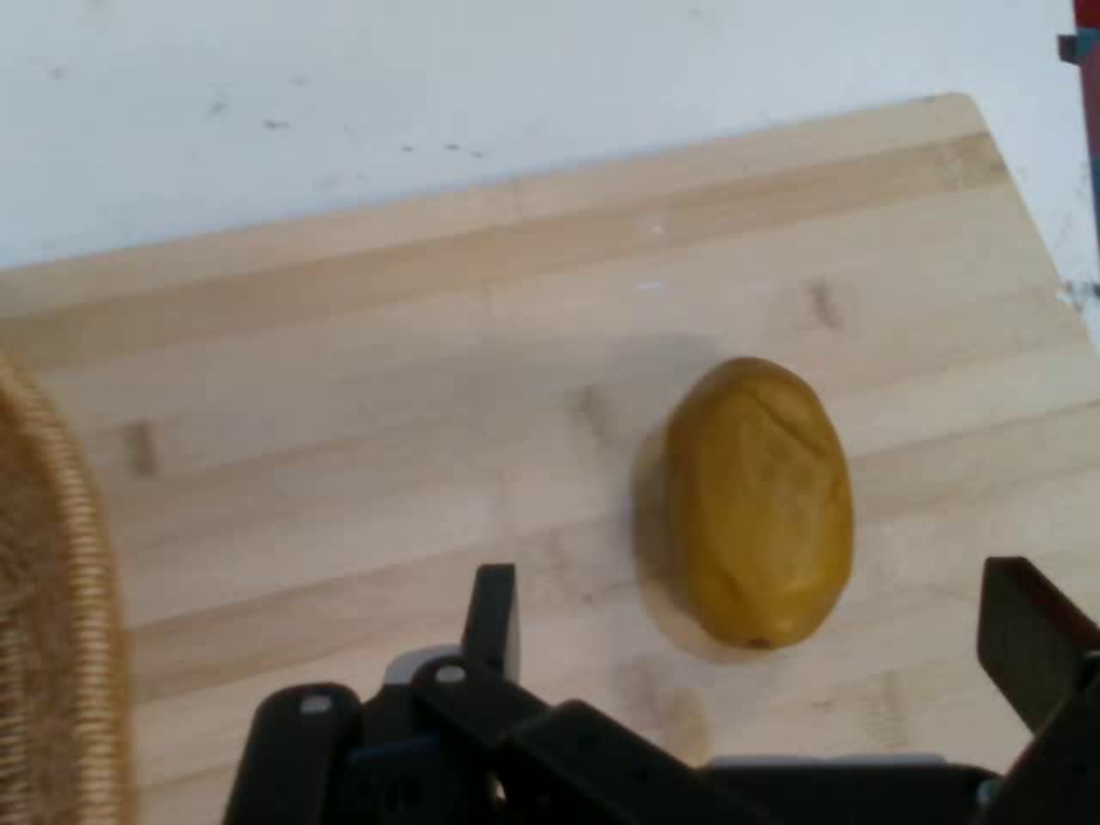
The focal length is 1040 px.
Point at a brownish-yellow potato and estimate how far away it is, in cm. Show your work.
Location: (758, 482)
Edge pixels: (749, 359), (772, 645)
Apparent size = sqrt((772 - 749)^2 + (645 - 359)^2) = 287 px
True size ≈ 9.1 cm
Distance = focal length * true size / apparent size = 1040 * 9.1 / 287 = 33.0 cm
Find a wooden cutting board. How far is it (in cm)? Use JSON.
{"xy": [337, 411], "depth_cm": 36.8}
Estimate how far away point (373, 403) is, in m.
0.371
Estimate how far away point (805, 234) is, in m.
0.407
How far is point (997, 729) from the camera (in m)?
0.339
